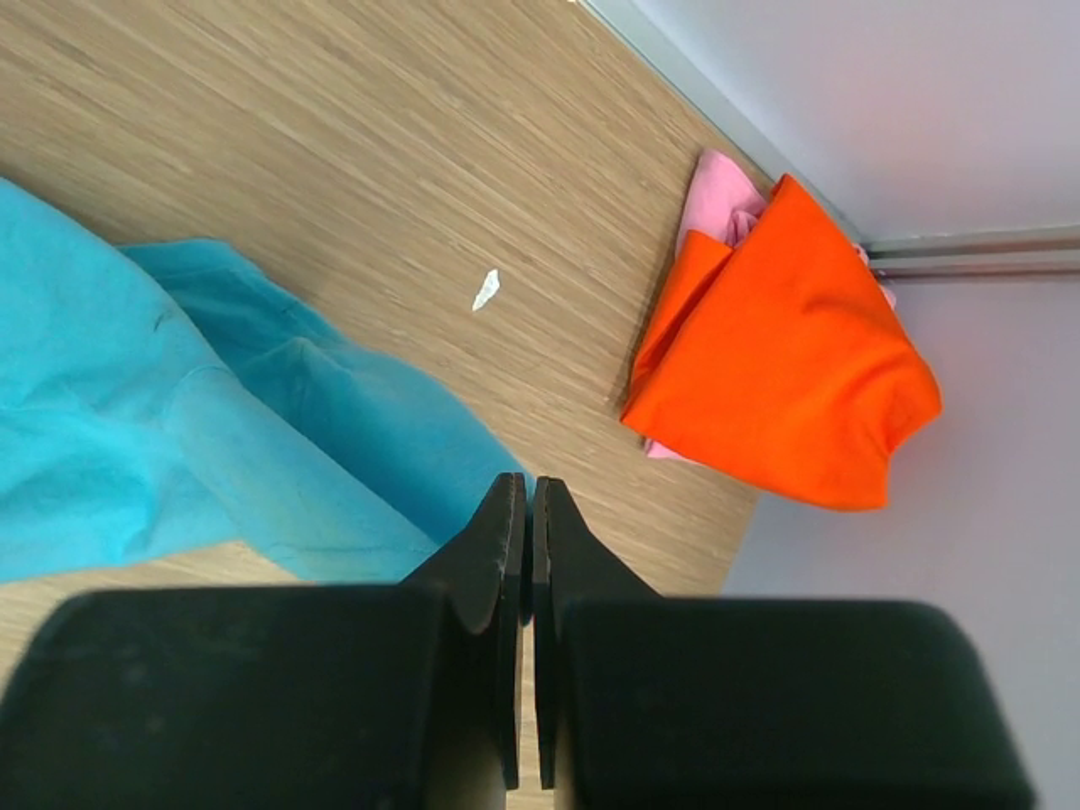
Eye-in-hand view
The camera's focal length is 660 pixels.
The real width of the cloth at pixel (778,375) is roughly 8.4 inches.
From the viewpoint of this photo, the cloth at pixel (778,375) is 17.7 inches away.
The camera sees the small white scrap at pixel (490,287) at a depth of 16.2 inches.
